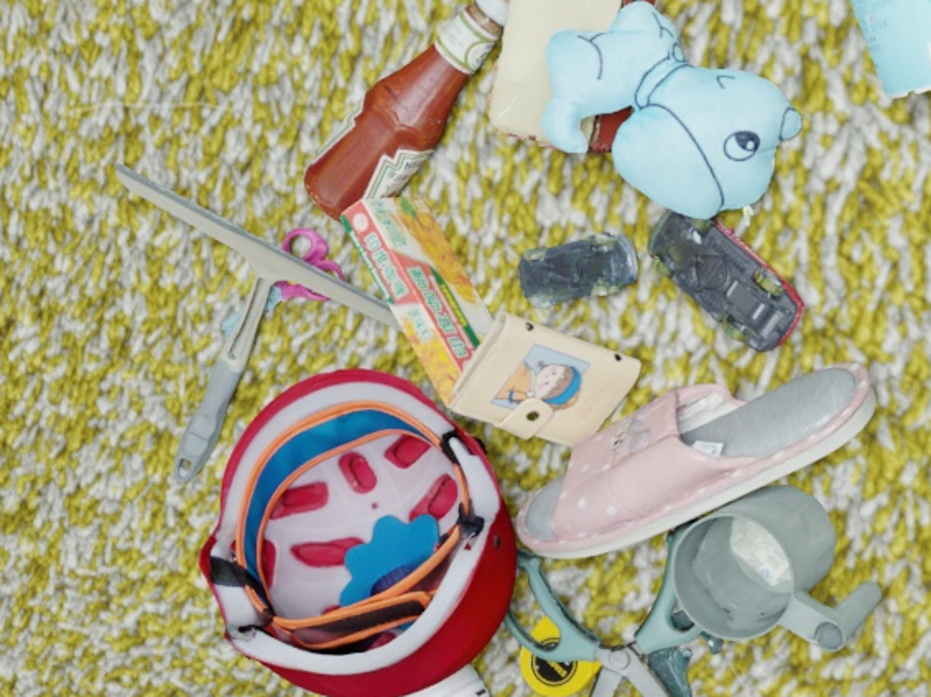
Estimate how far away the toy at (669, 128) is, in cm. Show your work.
Opposite edges: (547, 44), (774, 173)
Real span ≈ 16.6 cm
Span in the image = √((774 - 547)² + (173 - 44)²) = 261 px
Focal length ≈ 1510 px
Depth = focal length × real span / span in the image = 1510 × 16.6 / 261 = 96.0 cm
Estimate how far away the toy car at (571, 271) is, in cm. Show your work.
Opposite edges: (520, 284), (637, 256)
Real span ≈ 8.3 cm
Span in the image = √((637 - 520)² + (284 - 256)²) = 120 px
Depth = focal length × real span / span in the image = 1510 × 8.3 / 120 = 104.4 cm
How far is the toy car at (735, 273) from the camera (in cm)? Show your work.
Opposite edges: (660, 220), (789, 335)
Real span ≈ 11.4 cm
Span in the image = √((789 - 660)² + (335 - 220)²) = 173 px
Depth = focal length × real span / span in the image = 1510 × 11.4 / 173 = 99.5 cm
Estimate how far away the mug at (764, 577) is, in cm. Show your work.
Opposite edges: (675, 588), (881, 588)
Real span ≈ 13.5 cm
Span in the image = 881 - 675 = 206 px
Depth = focal length × real span / span in the image = 1510 × 13.5 / 206 = 99.0 cm
